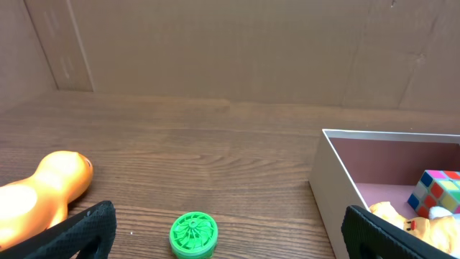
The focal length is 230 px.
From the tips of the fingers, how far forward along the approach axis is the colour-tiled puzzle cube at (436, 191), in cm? 14.8 cm.
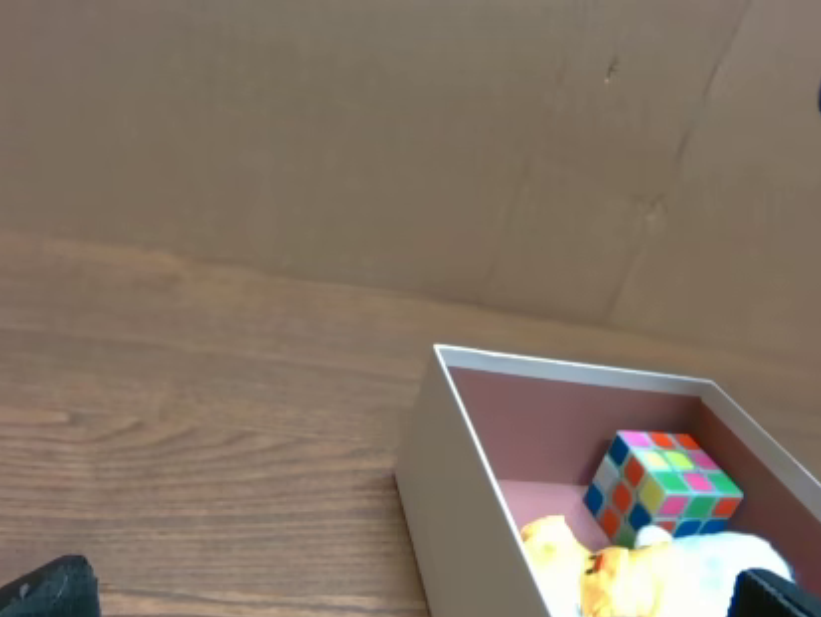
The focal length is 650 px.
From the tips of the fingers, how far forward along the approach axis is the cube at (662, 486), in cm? 21.8 cm.
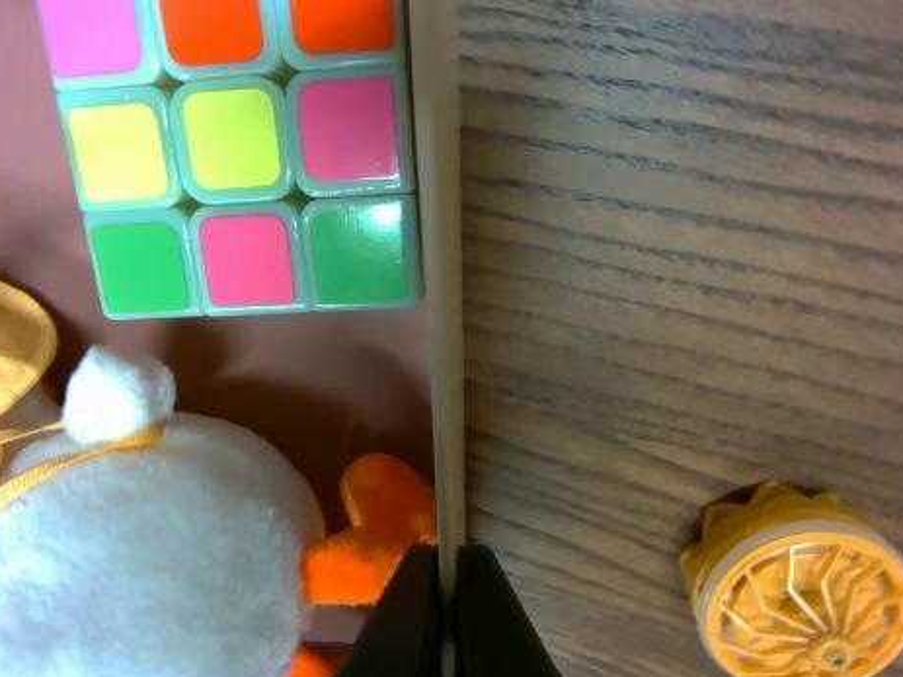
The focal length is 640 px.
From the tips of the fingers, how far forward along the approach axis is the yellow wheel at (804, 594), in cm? 4.3 cm.
